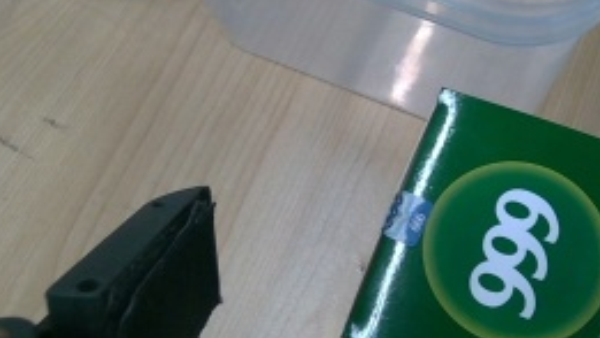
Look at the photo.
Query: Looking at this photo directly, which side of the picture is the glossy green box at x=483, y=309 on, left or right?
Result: right
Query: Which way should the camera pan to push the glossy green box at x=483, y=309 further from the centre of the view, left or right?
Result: left
